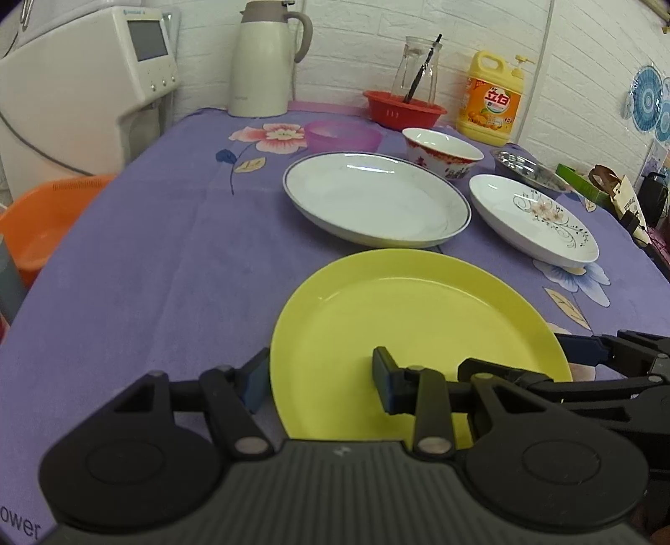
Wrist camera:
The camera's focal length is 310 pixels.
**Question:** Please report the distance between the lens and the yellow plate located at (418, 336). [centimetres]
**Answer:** 17.7 cm or so.

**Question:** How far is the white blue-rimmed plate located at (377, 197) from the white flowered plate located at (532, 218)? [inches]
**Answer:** Around 8.5 in.

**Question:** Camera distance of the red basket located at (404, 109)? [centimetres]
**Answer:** The depth is 53.2 cm.

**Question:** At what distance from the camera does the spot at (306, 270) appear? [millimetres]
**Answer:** Maybe 222 mm.

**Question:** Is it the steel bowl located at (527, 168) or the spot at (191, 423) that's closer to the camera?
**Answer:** The spot at (191, 423) is nearer the lens.

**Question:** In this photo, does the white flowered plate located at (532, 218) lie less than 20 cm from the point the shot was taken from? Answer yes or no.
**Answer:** No

